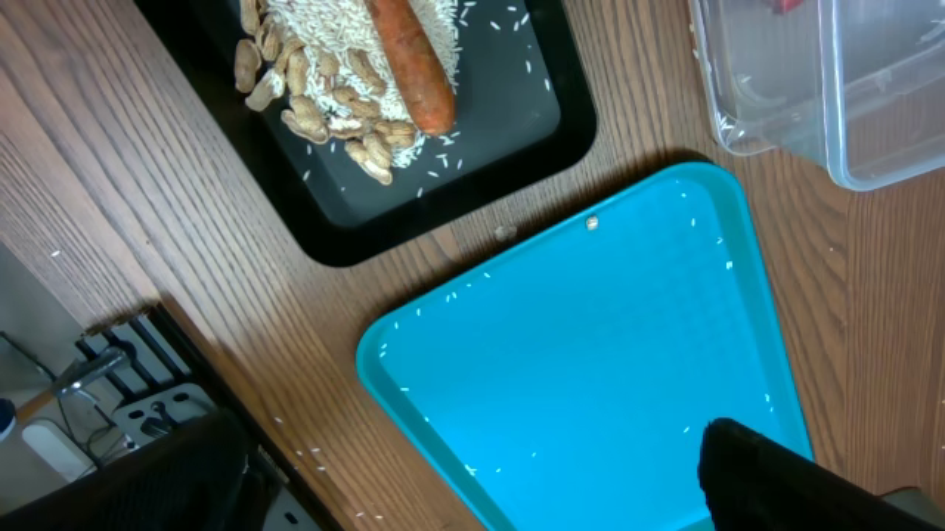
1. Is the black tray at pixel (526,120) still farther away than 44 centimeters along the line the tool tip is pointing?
nope
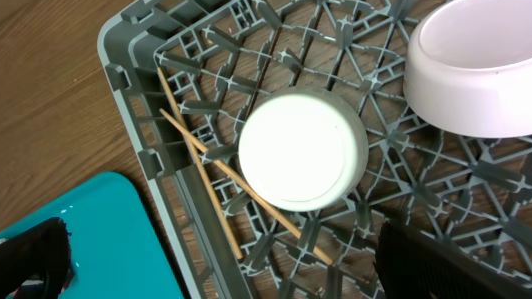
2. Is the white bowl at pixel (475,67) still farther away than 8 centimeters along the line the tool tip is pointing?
yep
